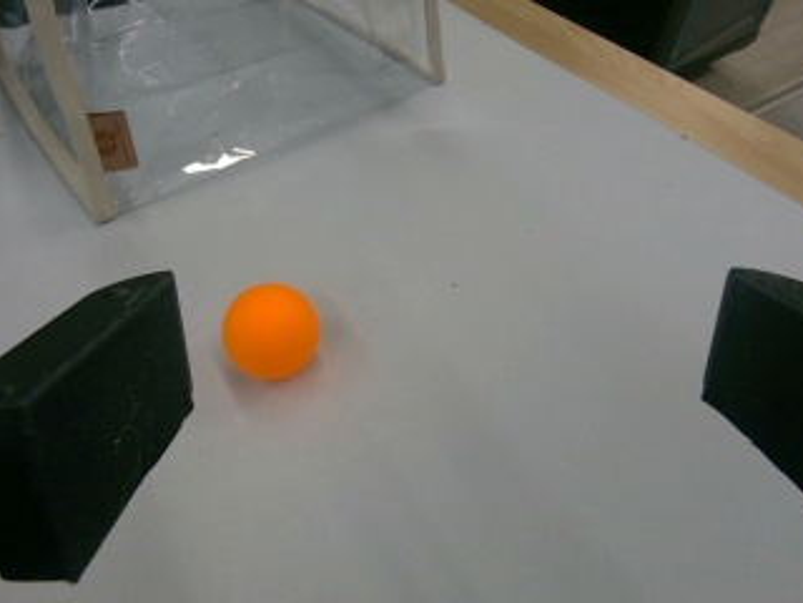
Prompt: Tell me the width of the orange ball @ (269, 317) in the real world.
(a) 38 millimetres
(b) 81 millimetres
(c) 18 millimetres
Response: a

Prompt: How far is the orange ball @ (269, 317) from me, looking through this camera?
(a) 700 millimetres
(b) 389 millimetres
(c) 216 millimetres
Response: c

